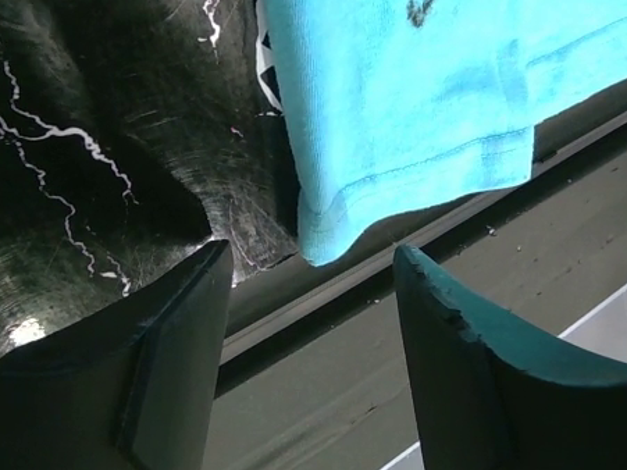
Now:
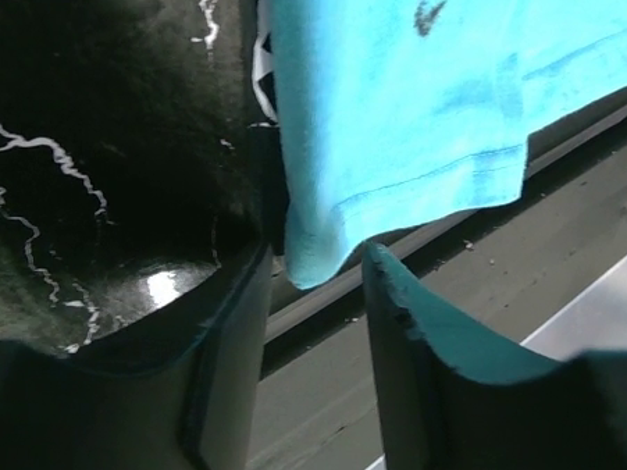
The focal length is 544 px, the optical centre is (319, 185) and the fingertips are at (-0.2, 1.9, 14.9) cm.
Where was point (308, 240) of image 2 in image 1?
[315, 218]
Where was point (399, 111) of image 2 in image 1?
[400, 98]
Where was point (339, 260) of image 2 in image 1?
[351, 239]
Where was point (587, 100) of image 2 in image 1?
[604, 84]
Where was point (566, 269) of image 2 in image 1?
[605, 257]
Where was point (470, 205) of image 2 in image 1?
[480, 187]
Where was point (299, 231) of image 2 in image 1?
[307, 211]
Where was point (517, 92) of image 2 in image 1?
[521, 77]
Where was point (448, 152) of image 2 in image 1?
[453, 136]
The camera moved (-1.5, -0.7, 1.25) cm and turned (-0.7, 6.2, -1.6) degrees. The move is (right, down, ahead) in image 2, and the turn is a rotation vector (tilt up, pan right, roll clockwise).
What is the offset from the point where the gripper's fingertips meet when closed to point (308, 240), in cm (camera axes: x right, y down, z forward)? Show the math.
Match in image 1: (315, 218)
Lens distortion: small
Without the rotation = (315, 218) rotated by (0.7, -6.2, 1.6) degrees = (255, 211)
Shift in x = 255 - 308 = -53 px
Pixels from centre = 255 - 319 = -64 px
Depth = (focal length * move right - pixels from centre * move ahead) / shift = (544 * (-1.5) - (-64) * 1.25) / (-53) = (-816 - (-80)) / (-53) = -736 / (-53) = 13.9 cm
Right of the camera = (x - centre x) * depth / focal length = (308 - 319) * 13.9 / 544 = -0.3 cm
Down from the camera = (y - centre y) * depth / focal length = (240 - 185) * 13.9 / 544 = 1.4 cm
From the fingertips = (right, down, depth) - fingertips = (-0.3, 1.4, 13.9) - (-0.2, 1.9, 14.9) = (-0.1, -0.5, -1.0) cm
Between the fingers? maybe
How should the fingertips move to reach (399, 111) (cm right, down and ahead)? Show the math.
Match in image 1: (400, 98)
Lens distortion: small
Without the rotation = (400, 98) rotated by (0.7, -6.2, 1.6) degrees = (343, 94)
Shift in x = 343 - 399 = -56 px
Pixels from centre = 343 - 319 = 24 px
Depth = (focal length * move right - pixels from centre * move ahead) / shift = (544 * (-1.5) - 24 * 1.25) / (-56) = (-816 - 30) / (-56) = -846 / (-56) = 15.1 cm
Right of the camera = (x - centre x) * depth / focal length = (399 - 319) * 15.1 / 544 = 2.2 cm
Down from the camera = (y - centre y) * depth / focal length = (111 - 185) * 15.1 / 544 = -2.1 cm
From the fingertips = (right, down, depth) - fingertips = (2.2, -2.1, 15.1) - (-0.2, 1.9, 14.9) = (2.4, -4.0, 0.2) cm
Between the fingers? no
